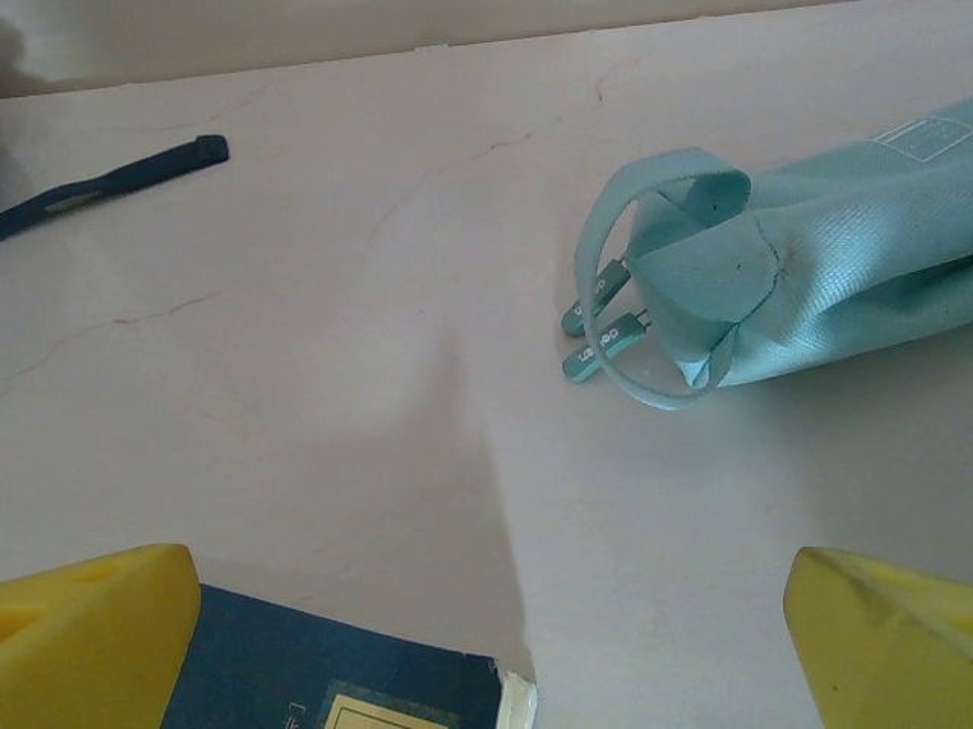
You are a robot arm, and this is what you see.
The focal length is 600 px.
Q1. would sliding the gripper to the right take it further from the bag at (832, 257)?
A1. No.

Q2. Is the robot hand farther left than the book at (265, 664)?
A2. No.

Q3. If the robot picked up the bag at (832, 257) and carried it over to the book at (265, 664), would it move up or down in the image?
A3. Down.

